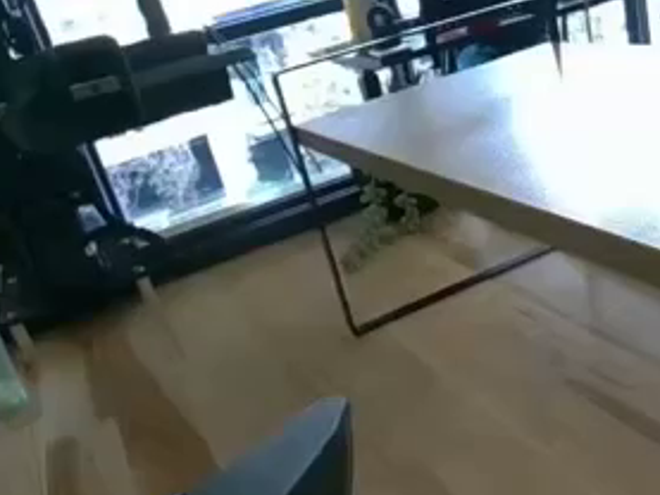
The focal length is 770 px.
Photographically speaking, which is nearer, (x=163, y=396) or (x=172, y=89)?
(x=163, y=396)

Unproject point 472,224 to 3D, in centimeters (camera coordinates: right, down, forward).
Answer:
(12.7, -2.0, 66.8)

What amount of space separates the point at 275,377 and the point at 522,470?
20.2 cm

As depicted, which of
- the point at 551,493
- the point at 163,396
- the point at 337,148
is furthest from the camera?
the point at 163,396

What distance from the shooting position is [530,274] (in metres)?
0.541

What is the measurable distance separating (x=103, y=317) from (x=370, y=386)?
1.047 feet

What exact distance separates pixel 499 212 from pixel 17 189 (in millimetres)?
505

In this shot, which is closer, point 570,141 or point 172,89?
point 570,141

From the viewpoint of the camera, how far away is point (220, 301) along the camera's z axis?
66.0 cm

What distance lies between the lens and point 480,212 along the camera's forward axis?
281 millimetres

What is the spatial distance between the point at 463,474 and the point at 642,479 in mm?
84

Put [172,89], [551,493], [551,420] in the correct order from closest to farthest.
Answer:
[551,493] → [551,420] → [172,89]

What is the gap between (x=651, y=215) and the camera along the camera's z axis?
0.217 metres

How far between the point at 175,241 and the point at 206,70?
452 mm

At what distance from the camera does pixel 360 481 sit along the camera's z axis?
0.379 meters

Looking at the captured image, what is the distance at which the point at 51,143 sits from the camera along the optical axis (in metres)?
0.545

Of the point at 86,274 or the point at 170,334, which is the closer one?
the point at 170,334

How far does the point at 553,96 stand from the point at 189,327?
0.353 metres

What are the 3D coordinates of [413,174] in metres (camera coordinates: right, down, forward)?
(0.037, -0.031, 0.334)

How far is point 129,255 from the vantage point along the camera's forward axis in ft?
2.414

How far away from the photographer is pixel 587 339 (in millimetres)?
440

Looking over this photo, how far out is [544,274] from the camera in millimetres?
534

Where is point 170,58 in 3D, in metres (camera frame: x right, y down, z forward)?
(-0.221, -0.269, 1.170)
